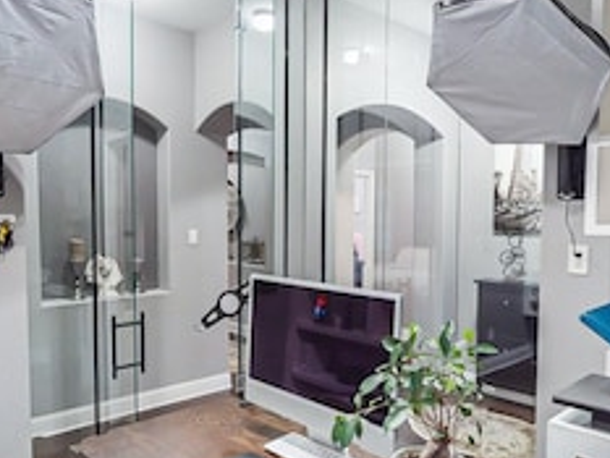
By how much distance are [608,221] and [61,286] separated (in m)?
2.64

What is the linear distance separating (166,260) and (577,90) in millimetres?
3259

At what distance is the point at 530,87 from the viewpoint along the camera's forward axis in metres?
1.94

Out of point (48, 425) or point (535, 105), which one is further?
point (48, 425)

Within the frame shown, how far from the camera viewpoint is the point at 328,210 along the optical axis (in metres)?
3.75

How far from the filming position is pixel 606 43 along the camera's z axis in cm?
198

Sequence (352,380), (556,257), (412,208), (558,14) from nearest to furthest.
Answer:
(352,380) → (558,14) → (556,257) → (412,208)

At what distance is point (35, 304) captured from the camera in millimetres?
2863

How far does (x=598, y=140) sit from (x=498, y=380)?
7.86ft

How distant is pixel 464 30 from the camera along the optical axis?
194 centimetres

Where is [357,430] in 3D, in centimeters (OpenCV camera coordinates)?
(13, 50, 139)

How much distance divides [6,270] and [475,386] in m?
1.95

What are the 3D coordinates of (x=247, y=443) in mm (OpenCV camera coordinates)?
(-173, 663, 1731)

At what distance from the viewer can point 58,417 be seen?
3.14 metres

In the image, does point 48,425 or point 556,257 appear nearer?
point 556,257

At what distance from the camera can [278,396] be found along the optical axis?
1746 millimetres

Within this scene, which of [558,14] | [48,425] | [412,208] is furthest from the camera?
[412,208]

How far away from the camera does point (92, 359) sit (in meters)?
3.01

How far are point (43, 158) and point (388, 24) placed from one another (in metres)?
2.18

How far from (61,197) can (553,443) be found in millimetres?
2522

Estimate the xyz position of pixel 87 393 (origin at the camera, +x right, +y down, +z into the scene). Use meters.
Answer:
(-1.20, 0.92, 3.14)

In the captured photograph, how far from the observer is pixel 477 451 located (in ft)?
11.0
